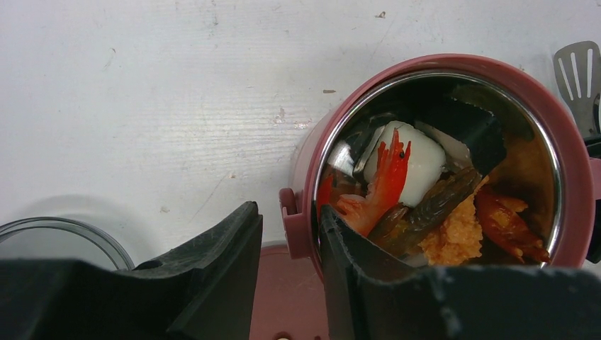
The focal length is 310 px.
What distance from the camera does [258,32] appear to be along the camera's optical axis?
29.0 centimetres

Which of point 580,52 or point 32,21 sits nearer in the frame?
point 32,21

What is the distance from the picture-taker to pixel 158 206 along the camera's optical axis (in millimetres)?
288

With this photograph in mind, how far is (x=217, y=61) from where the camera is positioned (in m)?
0.29

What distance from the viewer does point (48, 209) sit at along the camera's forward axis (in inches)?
10.96

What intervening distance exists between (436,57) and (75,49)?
304 millimetres

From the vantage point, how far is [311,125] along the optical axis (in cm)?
29.9

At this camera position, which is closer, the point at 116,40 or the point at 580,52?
the point at 116,40

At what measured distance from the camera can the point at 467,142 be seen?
153 millimetres

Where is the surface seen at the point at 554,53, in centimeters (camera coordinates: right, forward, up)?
(27.1, 32.0, 12.7)

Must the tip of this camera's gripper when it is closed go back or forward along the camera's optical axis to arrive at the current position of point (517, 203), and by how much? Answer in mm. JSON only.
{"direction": "forward", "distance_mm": 20}

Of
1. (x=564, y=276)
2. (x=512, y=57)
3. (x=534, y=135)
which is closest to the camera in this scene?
(x=564, y=276)

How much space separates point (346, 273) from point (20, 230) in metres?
0.30

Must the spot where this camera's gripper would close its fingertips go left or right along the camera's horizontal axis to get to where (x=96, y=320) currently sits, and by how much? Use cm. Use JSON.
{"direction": "left", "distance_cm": 1.9}

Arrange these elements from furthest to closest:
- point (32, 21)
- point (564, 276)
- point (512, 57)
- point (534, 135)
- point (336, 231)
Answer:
point (512, 57), point (32, 21), point (534, 135), point (336, 231), point (564, 276)

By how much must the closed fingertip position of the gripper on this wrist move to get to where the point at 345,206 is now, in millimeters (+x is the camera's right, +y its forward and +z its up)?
(30, 13, 0)

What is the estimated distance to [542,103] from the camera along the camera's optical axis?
0.483 feet

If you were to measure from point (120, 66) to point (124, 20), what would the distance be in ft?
0.14

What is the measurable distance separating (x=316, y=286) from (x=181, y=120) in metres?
0.21

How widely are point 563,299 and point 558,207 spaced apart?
0.17 meters

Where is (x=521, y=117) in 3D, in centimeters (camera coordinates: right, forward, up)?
(11.5, 15.6, 2.9)

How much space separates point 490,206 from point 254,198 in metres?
0.20

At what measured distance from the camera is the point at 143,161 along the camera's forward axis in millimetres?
285

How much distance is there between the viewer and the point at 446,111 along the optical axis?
0.531ft

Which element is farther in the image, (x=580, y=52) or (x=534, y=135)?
(x=580, y=52)

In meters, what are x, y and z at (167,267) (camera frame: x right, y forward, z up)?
(-0.030, 0.070, -0.021)

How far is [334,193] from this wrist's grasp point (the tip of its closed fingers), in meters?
0.03
